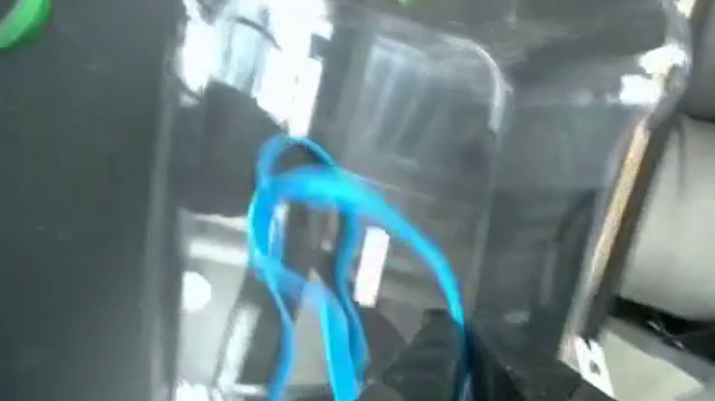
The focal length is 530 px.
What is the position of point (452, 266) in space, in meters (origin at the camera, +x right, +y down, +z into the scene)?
(0.053, 0.037, 0.286)

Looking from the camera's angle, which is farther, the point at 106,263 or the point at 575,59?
the point at 575,59

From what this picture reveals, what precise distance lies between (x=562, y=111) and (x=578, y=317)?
0.424 ft

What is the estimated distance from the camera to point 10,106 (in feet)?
0.72

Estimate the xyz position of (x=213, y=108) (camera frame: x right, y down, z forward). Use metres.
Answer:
(-0.061, -0.039, 0.240)

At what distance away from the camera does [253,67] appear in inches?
9.49

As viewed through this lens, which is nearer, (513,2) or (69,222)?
(69,222)

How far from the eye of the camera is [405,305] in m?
0.28

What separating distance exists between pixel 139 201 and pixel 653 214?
50.8 centimetres

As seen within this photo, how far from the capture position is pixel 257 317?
0.846ft

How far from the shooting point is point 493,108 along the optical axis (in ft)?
0.91

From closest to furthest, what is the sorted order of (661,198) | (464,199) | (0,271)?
(0,271), (464,199), (661,198)

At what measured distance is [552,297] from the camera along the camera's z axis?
1.014 feet

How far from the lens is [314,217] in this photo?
0.26m

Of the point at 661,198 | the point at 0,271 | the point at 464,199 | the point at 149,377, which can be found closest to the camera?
the point at 0,271

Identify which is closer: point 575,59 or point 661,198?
point 575,59

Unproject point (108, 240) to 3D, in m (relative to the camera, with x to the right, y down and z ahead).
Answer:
(-0.105, 0.018, 0.237)

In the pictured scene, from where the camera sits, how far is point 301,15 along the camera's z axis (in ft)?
0.80

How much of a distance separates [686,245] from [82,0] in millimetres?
578

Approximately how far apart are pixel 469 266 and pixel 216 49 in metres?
0.17

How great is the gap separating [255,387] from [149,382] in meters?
0.05

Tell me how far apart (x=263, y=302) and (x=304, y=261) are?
1.08 inches

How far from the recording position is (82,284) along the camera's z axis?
237mm
